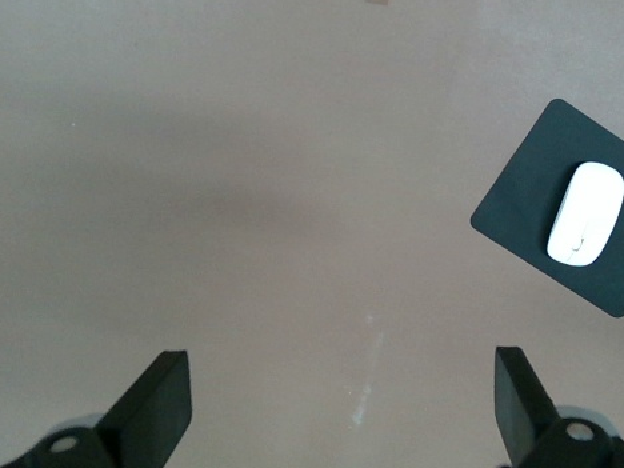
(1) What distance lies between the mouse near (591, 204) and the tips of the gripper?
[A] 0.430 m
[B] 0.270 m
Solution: [A]
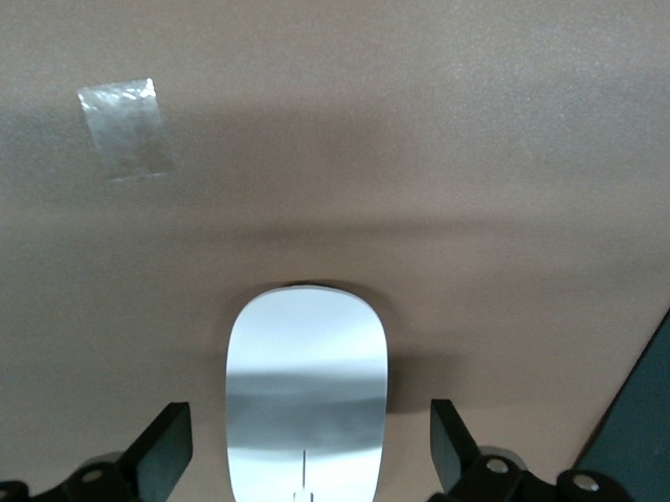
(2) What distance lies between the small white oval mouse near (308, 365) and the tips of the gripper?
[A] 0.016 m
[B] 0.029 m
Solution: [B]
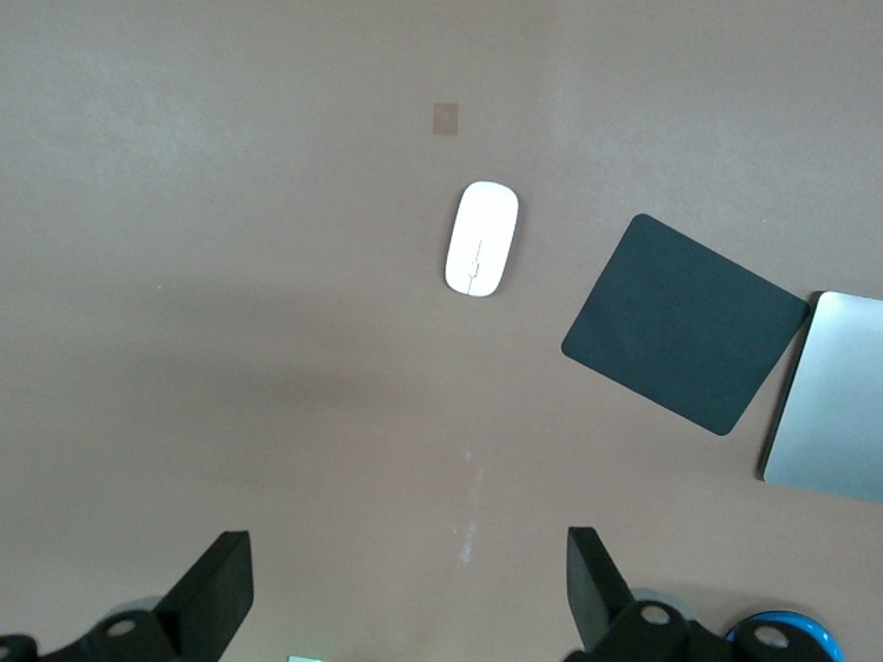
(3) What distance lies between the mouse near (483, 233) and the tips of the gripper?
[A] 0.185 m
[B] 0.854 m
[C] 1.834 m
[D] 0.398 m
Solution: [D]
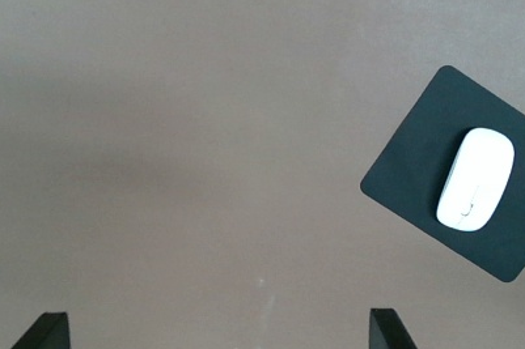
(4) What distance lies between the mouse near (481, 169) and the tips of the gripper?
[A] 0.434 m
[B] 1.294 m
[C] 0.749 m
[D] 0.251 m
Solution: [A]
